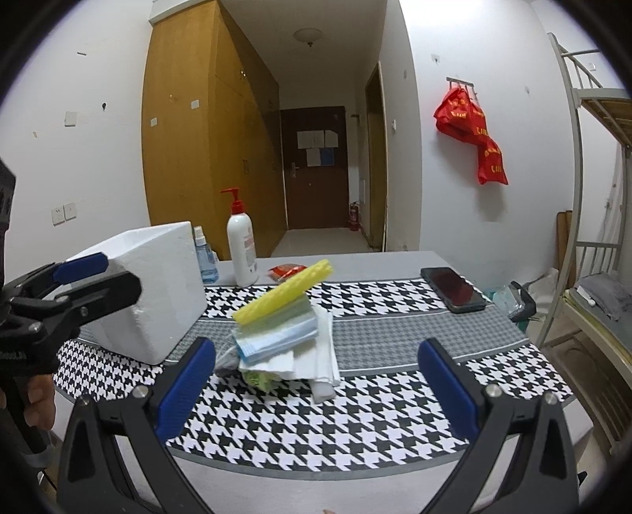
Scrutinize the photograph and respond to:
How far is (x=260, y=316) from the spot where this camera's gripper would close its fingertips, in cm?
12.0

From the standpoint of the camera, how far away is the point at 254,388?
24.4 centimetres

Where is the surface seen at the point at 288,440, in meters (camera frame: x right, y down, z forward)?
(-0.025, 0.158, 0.182)

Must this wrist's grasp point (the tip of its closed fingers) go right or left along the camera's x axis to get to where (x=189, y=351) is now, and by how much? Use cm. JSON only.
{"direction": "left", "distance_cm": 5.7}

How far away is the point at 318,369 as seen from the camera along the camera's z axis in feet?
0.798

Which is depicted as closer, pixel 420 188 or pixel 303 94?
pixel 420 188

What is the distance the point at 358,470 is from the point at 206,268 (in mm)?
490

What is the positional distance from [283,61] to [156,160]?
236.0 centimetres

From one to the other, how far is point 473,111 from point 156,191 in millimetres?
2113

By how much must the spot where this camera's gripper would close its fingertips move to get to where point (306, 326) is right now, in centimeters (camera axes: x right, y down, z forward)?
(-1.2, 2.4, 12.1)

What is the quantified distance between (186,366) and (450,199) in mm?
1506

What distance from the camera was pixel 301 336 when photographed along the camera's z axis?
24.6 cm

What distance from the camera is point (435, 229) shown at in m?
1.321

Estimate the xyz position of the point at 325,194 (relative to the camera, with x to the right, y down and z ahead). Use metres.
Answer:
(0.151, -1.216, 3.846)

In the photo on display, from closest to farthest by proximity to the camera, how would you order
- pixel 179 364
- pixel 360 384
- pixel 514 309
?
pixel 179 364
pixel 360 384
pixel 514 309

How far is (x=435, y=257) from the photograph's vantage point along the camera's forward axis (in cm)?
57.9

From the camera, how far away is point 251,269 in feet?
1.590

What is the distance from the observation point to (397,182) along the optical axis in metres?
1.708

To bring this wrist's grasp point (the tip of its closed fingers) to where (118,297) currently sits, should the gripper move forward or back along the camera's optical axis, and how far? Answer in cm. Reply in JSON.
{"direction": "back", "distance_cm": 3.6}

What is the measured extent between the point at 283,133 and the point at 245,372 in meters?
4.010

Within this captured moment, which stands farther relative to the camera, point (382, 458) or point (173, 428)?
point (382, 458)

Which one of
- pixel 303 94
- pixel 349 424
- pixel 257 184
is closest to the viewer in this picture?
pixel 349 424

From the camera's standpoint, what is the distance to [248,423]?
19.9 cm

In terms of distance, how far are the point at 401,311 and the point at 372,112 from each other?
9.086ft

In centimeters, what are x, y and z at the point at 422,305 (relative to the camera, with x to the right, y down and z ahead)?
(17.9, 6.2, 38.0)

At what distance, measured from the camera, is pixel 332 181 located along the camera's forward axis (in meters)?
3.760

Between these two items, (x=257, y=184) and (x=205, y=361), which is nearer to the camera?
(x=205, y=361)
